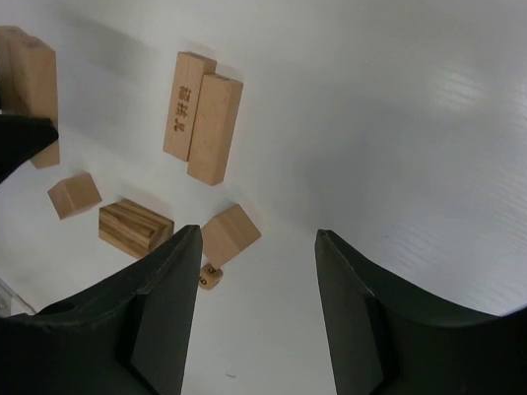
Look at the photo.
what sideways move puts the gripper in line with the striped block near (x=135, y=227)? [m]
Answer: left 0.099 m
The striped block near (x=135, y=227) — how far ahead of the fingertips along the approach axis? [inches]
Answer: approx. 3.8 in
